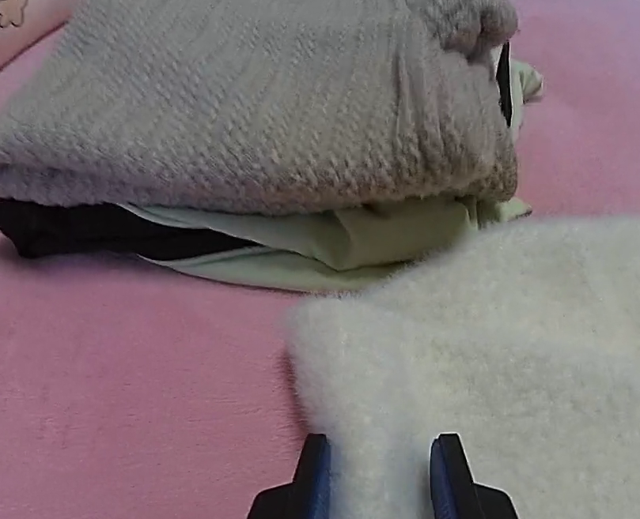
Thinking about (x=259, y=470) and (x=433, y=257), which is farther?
(x=433, y=257)

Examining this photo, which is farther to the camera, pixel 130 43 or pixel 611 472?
pixel 130 43

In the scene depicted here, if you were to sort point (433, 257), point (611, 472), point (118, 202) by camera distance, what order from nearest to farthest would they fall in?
1. point (611, 472)
2. point (433, 257)
3. point (118, 202)

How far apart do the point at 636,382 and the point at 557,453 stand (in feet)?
0.129

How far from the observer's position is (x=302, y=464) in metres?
0.102

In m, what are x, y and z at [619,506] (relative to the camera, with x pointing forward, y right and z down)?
(0.103, 0.082, 0.067)

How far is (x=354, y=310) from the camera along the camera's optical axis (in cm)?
14.8

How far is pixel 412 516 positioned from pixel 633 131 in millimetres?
301

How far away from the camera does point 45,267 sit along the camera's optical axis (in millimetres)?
226

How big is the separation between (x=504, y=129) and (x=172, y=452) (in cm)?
16.9

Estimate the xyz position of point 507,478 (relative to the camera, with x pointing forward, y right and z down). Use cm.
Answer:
(11.4, 5.0, 5.8)

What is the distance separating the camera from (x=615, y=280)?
0.159m

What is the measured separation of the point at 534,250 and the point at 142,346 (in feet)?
0.514

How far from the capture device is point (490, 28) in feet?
0.614

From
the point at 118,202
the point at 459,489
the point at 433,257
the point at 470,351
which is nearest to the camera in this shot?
the point at 459,489

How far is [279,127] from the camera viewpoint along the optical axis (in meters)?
0.180

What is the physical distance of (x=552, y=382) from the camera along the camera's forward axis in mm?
131

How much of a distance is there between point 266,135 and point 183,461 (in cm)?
11.9

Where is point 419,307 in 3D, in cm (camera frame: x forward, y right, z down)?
(15.5, 3.2, 1.5)

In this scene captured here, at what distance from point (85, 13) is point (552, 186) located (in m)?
0.285

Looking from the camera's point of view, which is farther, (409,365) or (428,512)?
(409,365)

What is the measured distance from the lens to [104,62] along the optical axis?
214mm

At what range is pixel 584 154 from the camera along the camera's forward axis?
0.257 metres
